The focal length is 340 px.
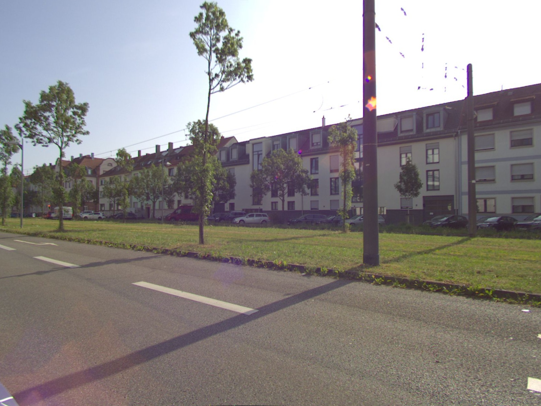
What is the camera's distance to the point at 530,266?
8411 mm

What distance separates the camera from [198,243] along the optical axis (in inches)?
522

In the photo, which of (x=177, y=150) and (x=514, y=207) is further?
(x=177, y=150)

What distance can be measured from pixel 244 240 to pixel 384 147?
29599 mm

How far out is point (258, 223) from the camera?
39.1 meters

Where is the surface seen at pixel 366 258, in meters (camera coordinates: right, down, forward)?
(2.53, 1.43, 9.21)

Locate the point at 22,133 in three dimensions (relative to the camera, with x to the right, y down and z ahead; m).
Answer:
(-15.28, -4.15, 19.69)

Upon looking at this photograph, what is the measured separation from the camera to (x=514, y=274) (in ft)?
22.5

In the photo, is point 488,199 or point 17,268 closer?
point 17,268

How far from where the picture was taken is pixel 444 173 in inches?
1433

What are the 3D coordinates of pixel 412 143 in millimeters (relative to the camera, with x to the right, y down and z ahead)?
(15512, -6305, 38327)

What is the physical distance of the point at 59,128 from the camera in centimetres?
1808

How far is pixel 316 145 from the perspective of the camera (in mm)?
46367

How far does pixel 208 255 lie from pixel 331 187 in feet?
119

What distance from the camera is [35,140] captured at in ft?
62.6

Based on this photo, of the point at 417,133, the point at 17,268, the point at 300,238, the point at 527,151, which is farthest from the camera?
the point at 417,133

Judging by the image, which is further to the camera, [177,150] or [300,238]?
[177,150]

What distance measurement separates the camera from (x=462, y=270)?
736 cm

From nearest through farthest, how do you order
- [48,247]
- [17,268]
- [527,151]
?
[17,268]
[48,247]
[527,151]

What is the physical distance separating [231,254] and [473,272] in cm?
595

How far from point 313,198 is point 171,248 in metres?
35.5

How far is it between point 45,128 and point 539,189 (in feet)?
130

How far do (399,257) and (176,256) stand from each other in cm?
652
